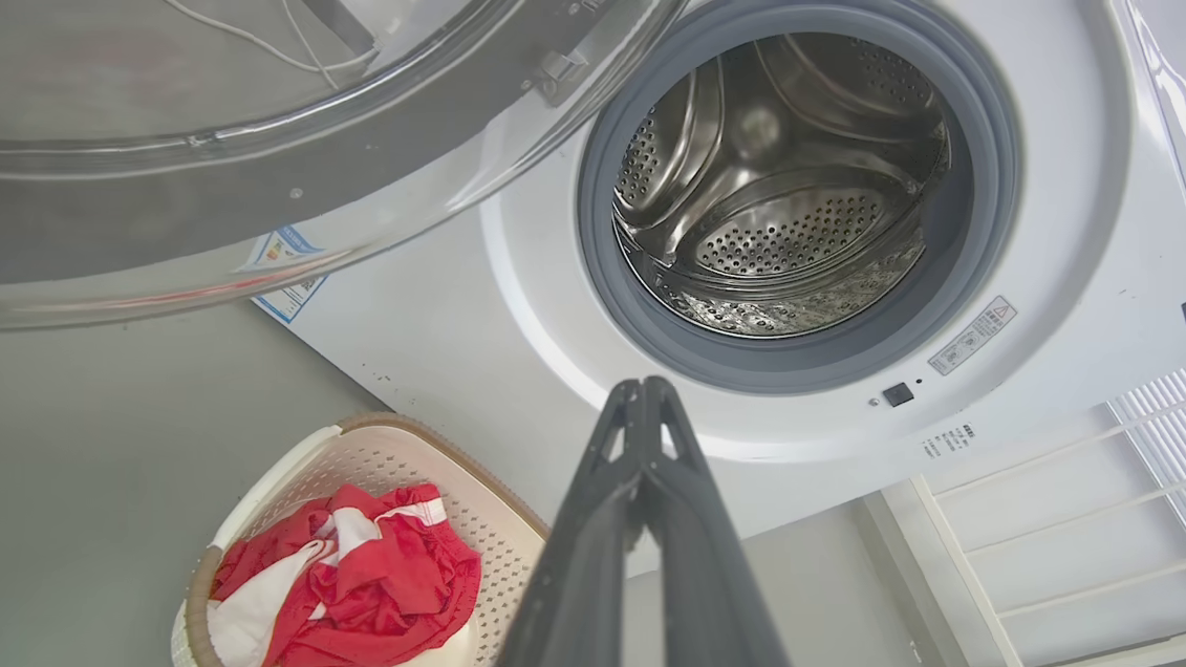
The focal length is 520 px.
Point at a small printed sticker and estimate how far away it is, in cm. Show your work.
Position in the image: (985, 326)
Edge pixels: (936, 370), (1008, 304)
Apparent size = √((1008 − 936)² + (370 − 304)²) = 98 px
Actual size ≈ 8.2 cm
Distance = focal length × actual size ÷ apparent size = 520 × 8.2 ÷ 98 = 43.5 cm
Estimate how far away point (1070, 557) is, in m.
1.493
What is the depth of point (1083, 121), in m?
0.342
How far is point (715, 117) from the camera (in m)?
0.731
